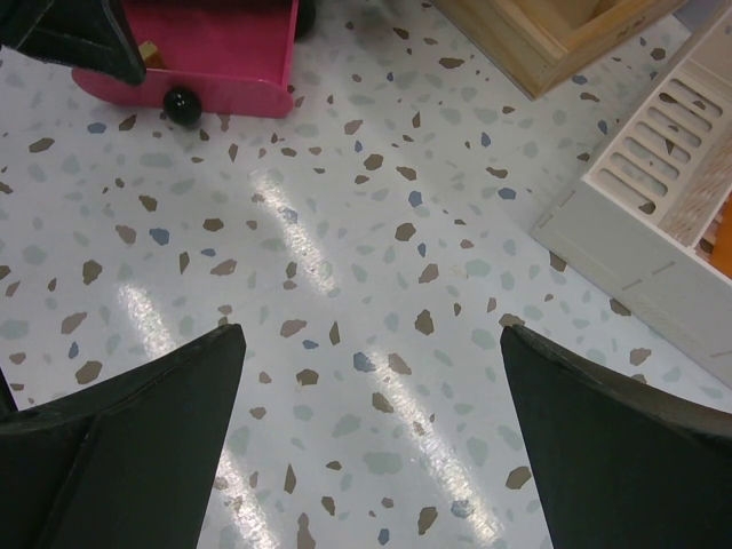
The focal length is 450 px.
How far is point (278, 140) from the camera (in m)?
0.393
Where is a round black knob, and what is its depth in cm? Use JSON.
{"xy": [181, 103], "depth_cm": 36.0}
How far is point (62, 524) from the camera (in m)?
0.067
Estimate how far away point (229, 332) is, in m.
0.137
